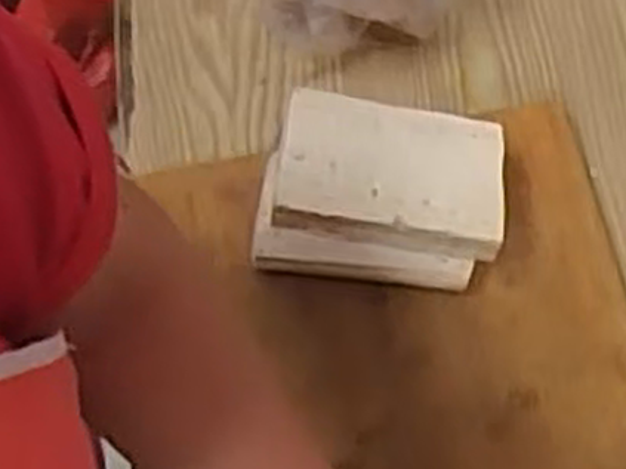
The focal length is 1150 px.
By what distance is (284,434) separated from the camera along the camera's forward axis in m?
0.53

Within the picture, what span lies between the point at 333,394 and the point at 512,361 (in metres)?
0.11

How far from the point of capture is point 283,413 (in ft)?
1.74

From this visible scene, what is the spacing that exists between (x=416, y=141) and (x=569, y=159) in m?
0.11

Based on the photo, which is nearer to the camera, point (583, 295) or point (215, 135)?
point (583, 295)

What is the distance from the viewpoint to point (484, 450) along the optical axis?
69.6 cm

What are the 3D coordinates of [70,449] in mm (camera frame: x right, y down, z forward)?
(-80, 71, 391)

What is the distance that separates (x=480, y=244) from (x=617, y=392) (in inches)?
5.18

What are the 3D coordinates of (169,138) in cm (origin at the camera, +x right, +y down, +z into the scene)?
(-10.2, -6.9, 82.4)

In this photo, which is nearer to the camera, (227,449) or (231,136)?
(227,449)

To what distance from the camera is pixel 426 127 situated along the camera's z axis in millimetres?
708

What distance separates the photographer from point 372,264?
0.72 meters

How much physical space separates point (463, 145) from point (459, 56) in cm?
14.3

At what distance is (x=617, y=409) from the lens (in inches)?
27.92

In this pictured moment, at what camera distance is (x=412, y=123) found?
70.9 cm

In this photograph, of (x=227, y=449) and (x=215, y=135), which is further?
(x=215, y=135)

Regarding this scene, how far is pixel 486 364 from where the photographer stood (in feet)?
2.34

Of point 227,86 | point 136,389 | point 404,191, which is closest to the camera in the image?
point 136,389

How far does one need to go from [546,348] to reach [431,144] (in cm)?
14.6

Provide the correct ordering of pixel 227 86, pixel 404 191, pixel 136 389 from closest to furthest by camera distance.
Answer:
pixel 136 389
pixel 404 191
pixel 227 86

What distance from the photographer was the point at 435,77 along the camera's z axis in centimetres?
81.8

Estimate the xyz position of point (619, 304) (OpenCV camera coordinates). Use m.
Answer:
(0.196, 0.045, 0.729)

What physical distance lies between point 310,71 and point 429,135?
141 millimetres
